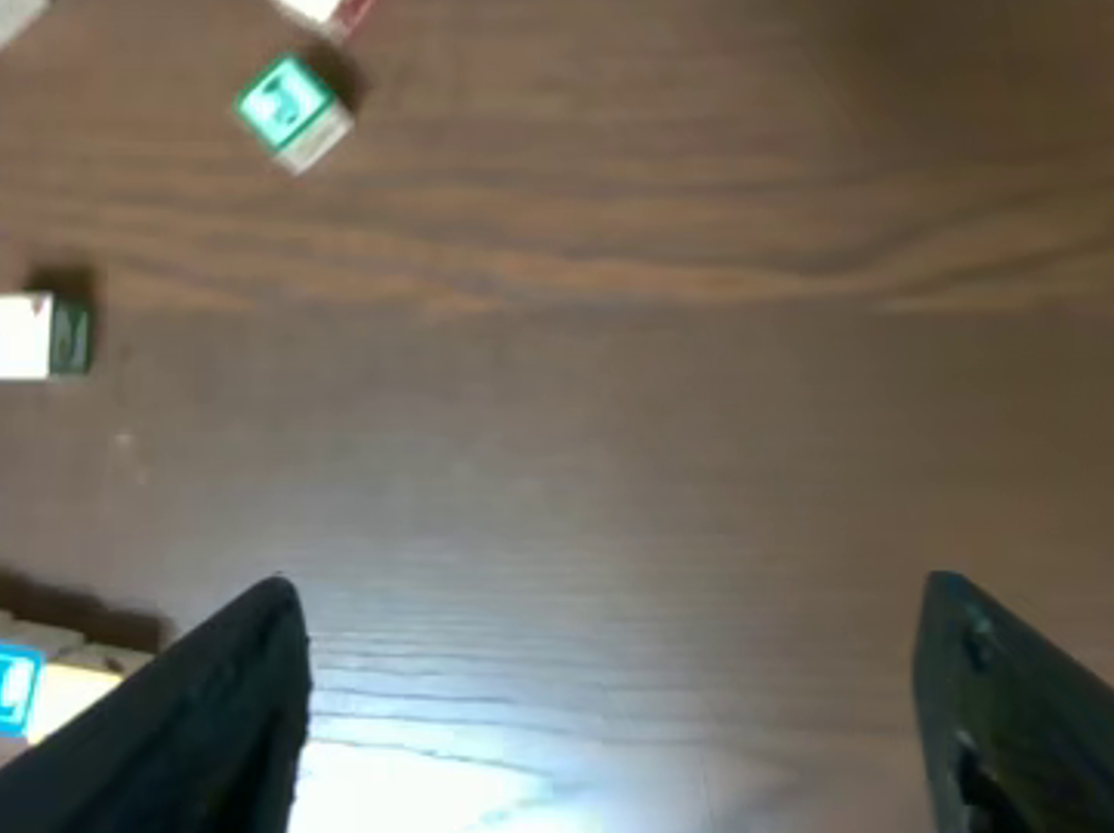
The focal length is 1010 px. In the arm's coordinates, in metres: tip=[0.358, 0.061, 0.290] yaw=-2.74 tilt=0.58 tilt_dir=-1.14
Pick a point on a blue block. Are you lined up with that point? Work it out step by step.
Blue block: at (1, 667)
Where the gripper would land: (611, 498)
Offset right in the picture ~ -0.219 m
Offset up in the picture ~ -0.061 m
Picture right, in the arm's axes = (cos(yaw), sin(yaw)) = (cos(-2.74), sin(-2.74)) = (-0.920, -0.391)
Picture up, in the arm's axes = (-sin(yaw), cos(yaw)) = (0.391, -0.920)
Move = offset right * picture right + offset up * picture up = -0.219 * (-0.920, -0.391) + (-0.061) * (0.391, -0.920) = (0.178, 0.142) m
New position = tip + move = (0.358, 0.061) + (0.178, 0.142) = (0.536, 0.203) m
Length of the move = sqrt(0.178**2 + 0.142**2) = 0.228 m
Lined up (within 0.02 m)? 0.228 >= 0.02, so no
